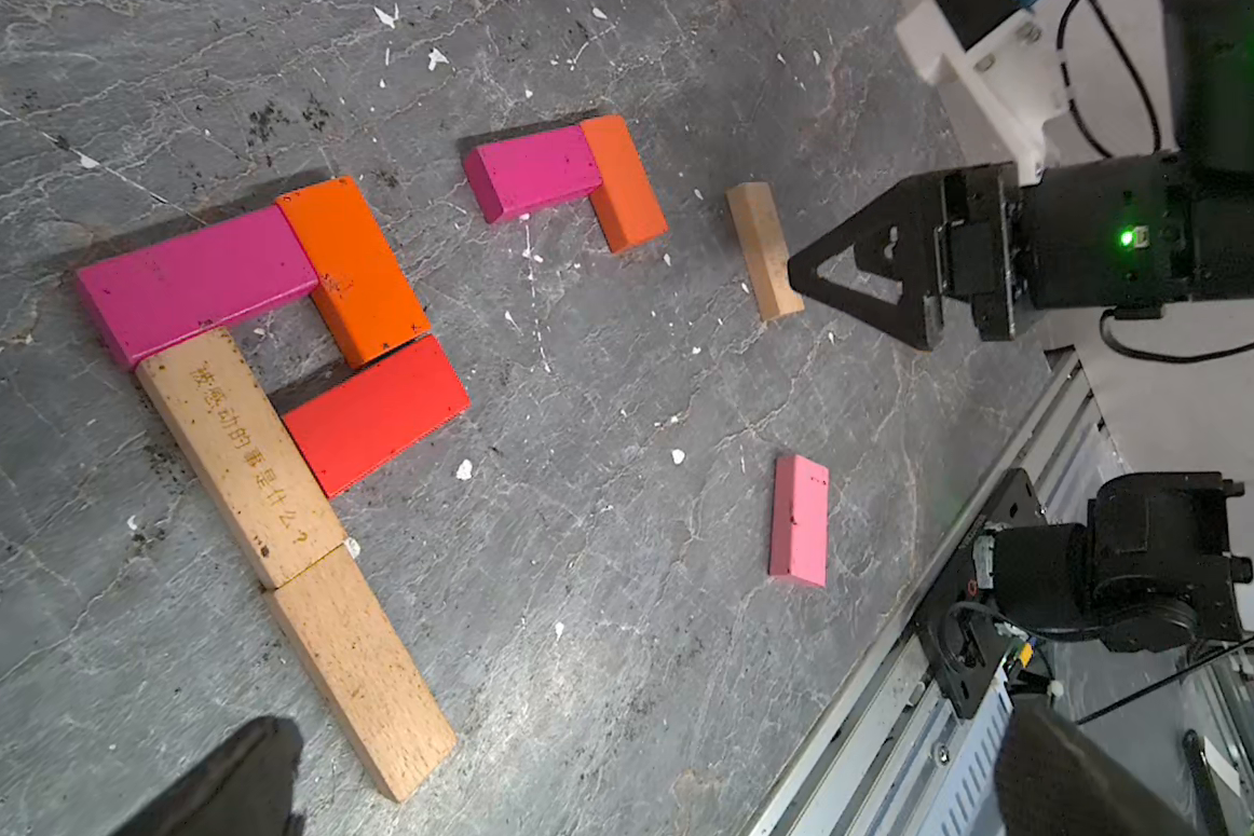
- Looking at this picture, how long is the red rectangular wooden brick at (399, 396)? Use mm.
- 56 mm.
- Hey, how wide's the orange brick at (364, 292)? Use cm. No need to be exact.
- 3 cm.
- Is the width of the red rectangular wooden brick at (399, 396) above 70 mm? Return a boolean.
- False
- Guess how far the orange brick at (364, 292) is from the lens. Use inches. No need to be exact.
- 10 in.
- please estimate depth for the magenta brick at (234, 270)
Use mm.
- 226 mm.
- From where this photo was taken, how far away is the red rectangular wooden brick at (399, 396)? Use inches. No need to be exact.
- 10 in.
